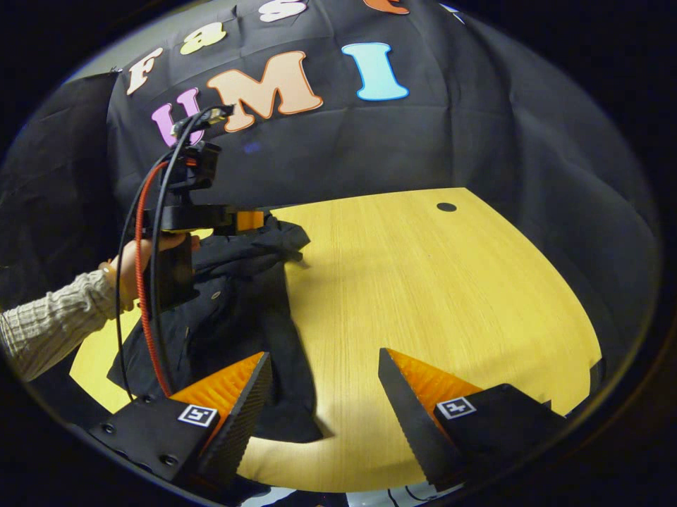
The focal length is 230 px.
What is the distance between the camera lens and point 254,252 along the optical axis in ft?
1.35

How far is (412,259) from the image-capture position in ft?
1.25

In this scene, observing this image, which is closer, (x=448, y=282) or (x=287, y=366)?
(x=287, y=366)

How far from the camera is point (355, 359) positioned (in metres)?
0.24

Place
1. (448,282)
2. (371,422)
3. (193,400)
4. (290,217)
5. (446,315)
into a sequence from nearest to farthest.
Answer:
(193,400), (371,422), (446,315), (448,282), (290,217)

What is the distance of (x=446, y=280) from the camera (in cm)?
32.4

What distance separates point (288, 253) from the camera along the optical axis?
0.41 metres

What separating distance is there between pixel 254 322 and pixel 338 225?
31.8 centimetres

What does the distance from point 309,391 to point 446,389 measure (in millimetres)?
174

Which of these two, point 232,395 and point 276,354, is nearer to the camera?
point 232,395

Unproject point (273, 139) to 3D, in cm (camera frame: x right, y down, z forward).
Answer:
(-20.6, -44.8, 68.9)

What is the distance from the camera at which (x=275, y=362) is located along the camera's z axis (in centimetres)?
24.1

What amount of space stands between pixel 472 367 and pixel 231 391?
0.792 feet

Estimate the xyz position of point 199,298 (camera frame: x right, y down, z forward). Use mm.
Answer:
(-247, 88, 356)

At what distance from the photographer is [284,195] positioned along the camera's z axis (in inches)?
31.89

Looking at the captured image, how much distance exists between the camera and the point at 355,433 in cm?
15.8

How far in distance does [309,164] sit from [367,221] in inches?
14.45

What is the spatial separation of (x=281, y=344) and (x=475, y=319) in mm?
254

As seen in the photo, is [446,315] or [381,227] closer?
[446,315]

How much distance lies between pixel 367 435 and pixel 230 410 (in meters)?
0.17

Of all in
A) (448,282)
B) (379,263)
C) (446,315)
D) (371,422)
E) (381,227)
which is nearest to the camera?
(371,422)

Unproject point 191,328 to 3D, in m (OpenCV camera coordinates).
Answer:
(-0.225, 0.127, 0.287)

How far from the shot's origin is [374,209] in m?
0.58
